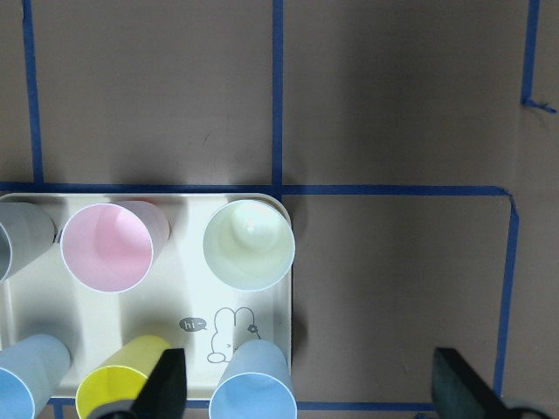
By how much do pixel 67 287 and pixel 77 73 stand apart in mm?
212

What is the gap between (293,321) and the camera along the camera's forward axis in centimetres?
42.1

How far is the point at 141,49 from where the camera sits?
0.38m

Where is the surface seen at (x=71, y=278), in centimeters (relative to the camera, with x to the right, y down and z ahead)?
(-21.5, 7.1, 41.0)

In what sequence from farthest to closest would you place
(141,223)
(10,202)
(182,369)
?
(10,202)
(141,223)
(182,369)

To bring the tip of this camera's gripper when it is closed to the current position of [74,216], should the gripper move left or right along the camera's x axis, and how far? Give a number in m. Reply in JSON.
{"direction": "left", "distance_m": 0.183}

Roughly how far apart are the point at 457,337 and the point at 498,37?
0.980 feet

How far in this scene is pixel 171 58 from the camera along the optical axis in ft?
1.24

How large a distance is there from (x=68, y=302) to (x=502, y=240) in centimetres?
44.7

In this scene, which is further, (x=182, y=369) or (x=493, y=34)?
(x=493, y=34)

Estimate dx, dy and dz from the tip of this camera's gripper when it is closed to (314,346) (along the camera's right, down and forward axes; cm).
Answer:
(2.2, 8.7, 26.4)

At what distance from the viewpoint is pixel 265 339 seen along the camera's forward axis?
1.389 ft

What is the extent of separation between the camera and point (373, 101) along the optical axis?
384mm

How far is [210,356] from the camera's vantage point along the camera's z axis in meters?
0.43

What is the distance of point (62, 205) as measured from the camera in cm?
39.8

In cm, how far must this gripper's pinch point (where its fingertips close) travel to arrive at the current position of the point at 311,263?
25.1

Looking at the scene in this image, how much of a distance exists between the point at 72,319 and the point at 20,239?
114 millimetres

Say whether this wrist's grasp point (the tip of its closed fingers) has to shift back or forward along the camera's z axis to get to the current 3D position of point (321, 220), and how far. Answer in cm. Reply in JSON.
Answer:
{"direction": "forward", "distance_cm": 24.3}

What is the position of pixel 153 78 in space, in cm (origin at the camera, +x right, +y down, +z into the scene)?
(-12.2, -12.3, 38.0)

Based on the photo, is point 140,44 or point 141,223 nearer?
point 141,223

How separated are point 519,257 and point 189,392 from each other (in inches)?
14.59

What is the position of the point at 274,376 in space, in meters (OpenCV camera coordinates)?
(-0.007, 0.145, 0.348)

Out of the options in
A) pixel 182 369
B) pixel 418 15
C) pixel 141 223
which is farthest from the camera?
pixel 418 15

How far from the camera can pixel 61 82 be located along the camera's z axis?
0.38m

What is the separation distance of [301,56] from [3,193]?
32.1 cm

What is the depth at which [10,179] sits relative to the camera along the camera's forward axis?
15.55 inches

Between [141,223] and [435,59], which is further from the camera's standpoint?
[435,59]
